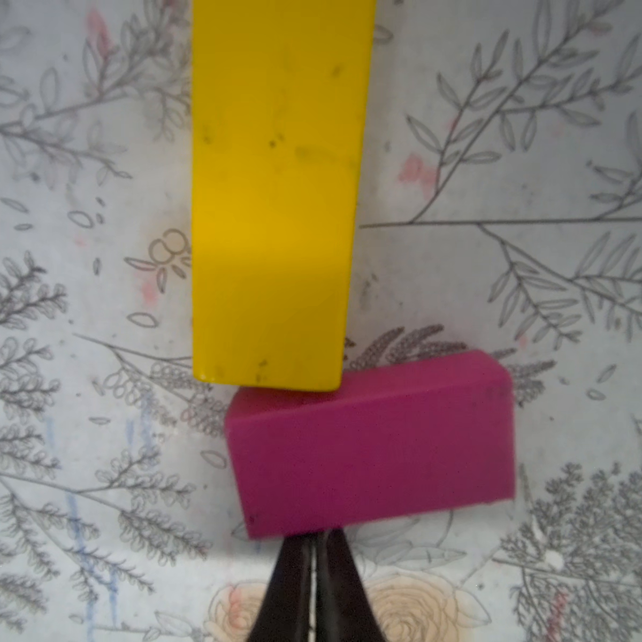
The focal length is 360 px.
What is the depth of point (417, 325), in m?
0.085
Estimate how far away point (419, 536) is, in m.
0.099
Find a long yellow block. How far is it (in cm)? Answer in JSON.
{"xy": [280, 54], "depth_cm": 5.9}
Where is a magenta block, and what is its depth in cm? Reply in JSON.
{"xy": [401, 444], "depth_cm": 7.6}
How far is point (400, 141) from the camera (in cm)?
7.6
